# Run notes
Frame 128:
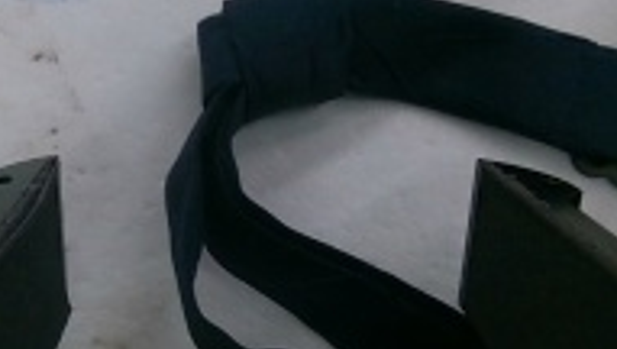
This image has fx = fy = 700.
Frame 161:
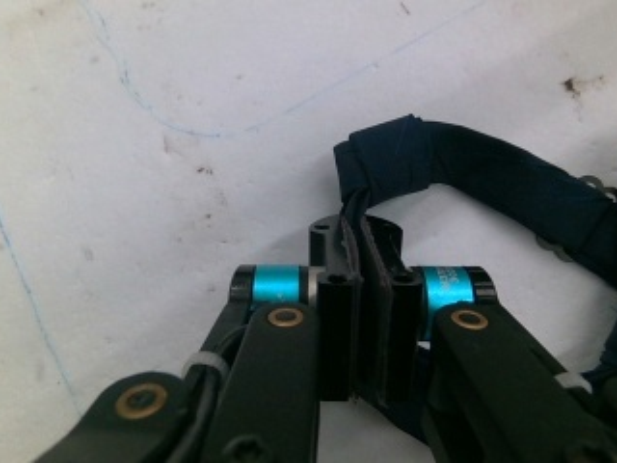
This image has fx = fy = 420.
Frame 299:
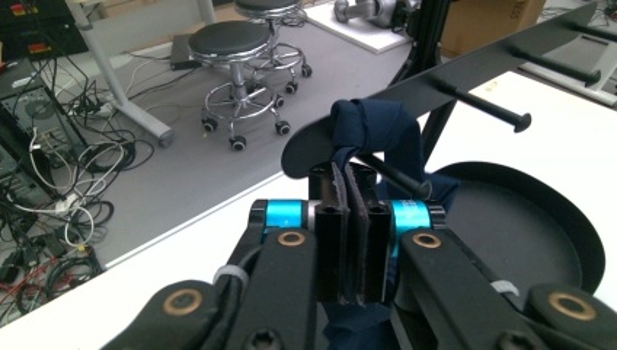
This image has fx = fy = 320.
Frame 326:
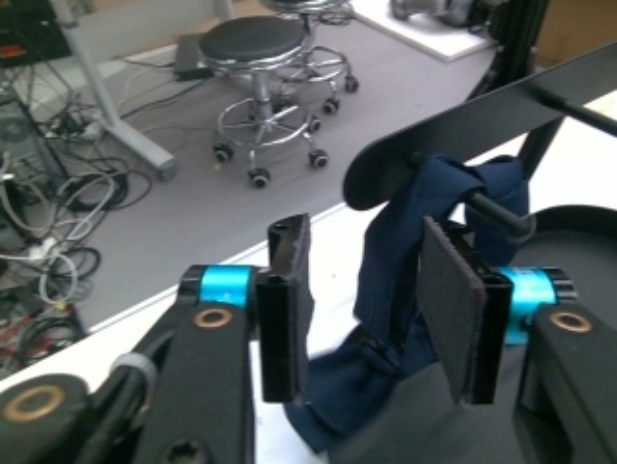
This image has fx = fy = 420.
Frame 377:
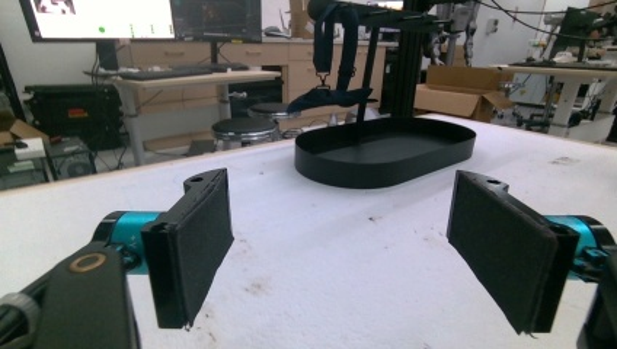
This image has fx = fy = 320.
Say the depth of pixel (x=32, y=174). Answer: Roughly 117.3 centimeters
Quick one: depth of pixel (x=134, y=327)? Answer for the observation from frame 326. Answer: Roughly 33.2 centimeters
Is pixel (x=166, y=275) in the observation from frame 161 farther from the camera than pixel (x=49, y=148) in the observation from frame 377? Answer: No
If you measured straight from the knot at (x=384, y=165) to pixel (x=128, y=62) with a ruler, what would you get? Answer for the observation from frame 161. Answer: Roughly 9.7 centimeters
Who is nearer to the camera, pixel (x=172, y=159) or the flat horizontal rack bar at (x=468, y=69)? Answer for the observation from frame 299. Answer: The flat horizontal rack bar at (x=468, y=69)
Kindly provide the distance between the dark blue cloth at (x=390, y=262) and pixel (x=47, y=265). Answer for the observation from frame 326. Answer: Roughly 133.2 centimeters
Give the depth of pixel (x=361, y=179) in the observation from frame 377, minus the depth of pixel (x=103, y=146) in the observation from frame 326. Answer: -130.1 centimeters
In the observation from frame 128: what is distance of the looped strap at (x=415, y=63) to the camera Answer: Roughly 11.9 centimeters
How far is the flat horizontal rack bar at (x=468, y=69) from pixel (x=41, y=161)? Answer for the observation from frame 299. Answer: Roughly 152.2 centimeters
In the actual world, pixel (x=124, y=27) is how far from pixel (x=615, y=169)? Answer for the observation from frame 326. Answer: Roughly 158.5 centimeters
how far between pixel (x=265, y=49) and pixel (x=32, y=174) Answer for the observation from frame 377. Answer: Roughly 199.4 centimeters
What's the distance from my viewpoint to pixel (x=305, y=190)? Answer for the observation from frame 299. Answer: Roughly 36.1 centimeters
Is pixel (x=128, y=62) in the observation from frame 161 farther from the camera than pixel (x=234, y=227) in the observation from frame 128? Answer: Yes
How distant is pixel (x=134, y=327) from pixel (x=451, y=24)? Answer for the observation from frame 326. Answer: Roughly 237.7 centimeters
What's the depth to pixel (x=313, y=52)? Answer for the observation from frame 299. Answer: Roughly 207.4 centimeters
